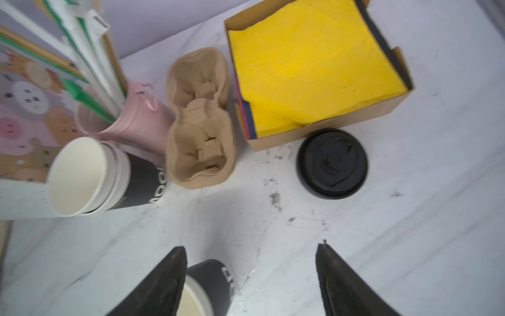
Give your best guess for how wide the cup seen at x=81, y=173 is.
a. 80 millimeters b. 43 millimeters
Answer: a
